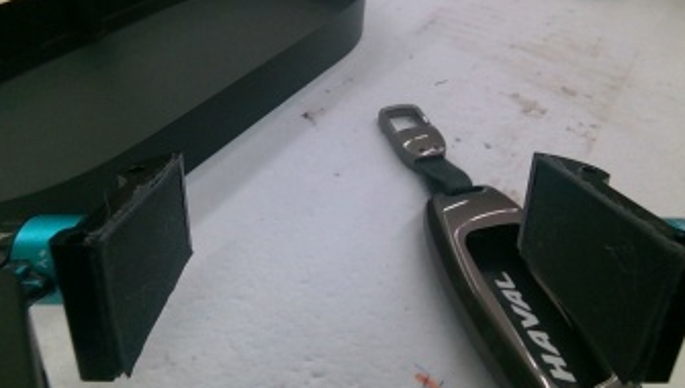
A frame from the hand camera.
### Please report the distance between the lens and the car key seen at (506, 305). Round it.
14 centimeters

### In three-dimensional space, how far apart are the car key seen at (506, 305) and the spot at pixel (681, 64)? Round it.
24 centimeters

### Of the two, the spot at pixel (119, 115) and the spot at pixel (681, 64), which is closest to the camera?
the spot at pixel (119, 115)

### the camera and the spot at pixel (219, 107) more than 8 centimeters apart?
yep

### How far away does the spot at pixel (201, 25) sit from the point where this was shot? Round it.
28 centimeters

### Check: the spot at pixel (634, 88) nearer than 60 centimeters to camera?
yep

### Camera-wise, the spot at pixel (293, 47) or the spot at pixel (383, 27), which is closer?
the spot at pixel (293, 47)

### distance from the spot at pixel (219, 107) to the spot at pixel (383, 27)? Round it.
15 centimeters

